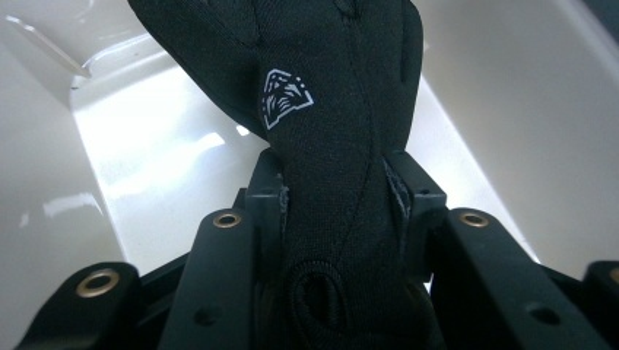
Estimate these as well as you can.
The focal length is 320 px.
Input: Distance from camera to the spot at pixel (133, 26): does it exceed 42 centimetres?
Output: no
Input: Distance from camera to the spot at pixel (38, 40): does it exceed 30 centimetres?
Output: no
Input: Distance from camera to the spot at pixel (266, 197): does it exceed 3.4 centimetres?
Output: yes
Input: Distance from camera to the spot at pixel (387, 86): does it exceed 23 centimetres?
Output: no
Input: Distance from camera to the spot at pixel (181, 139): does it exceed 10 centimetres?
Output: yes
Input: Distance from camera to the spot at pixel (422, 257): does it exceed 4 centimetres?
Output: yes
